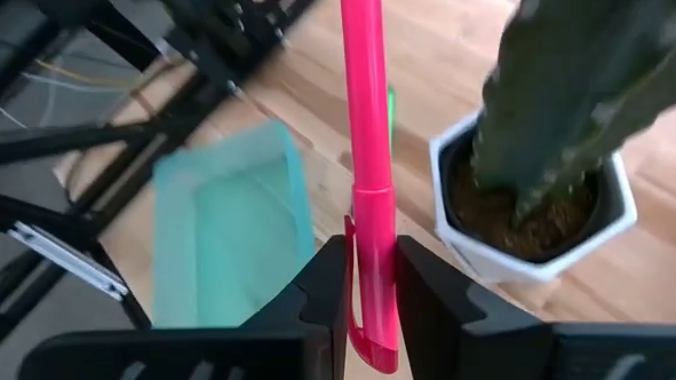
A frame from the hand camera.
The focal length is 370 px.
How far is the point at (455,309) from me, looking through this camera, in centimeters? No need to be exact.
Roughly 6 cm
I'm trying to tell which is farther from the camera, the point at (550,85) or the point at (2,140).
The point at (2,140)
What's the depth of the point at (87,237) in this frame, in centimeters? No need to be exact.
Roughly 54 cm
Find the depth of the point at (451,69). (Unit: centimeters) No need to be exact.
Roughly 48 cm
